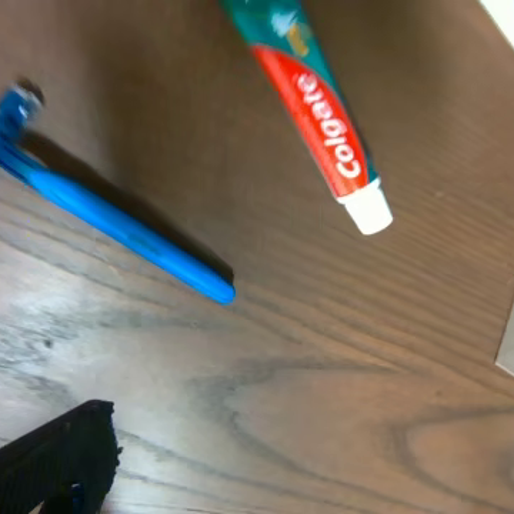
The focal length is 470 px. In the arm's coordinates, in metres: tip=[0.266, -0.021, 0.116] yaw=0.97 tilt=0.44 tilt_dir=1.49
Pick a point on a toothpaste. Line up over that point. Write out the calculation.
Toothpaste: pixel (344, 157)
Going straight down, the gripper lands at: (220, 271)
Error right in the picture: about 0.052 m
Error up in the picture: about 0.049 m
Picture right, in the arm's axes = (cos(yaw), sin(yaw)) = (cos(0.97), sin(0.97)) = (0.565, 0.825)
Picture up, in the arm's axes = (-sin(yaw), cos(yaw)) = (-0.825, 0.565)
Move = error right * picture right + error up * picture up = 0.052 * (0.565, 0.825) + 0.049 * (-0.825, 0.565) = (-0.011, 0.071) m
Target = tip + move = (0.266, -0.021) + (-0.011, 0.071) = (0.255, 0.050) m
Distance to move = sqrt((-0.011)^2 + 0.071^2) = 0.072 m
Lined up before moving (within 0.02 m)? 0.072 >= 0.02, so no
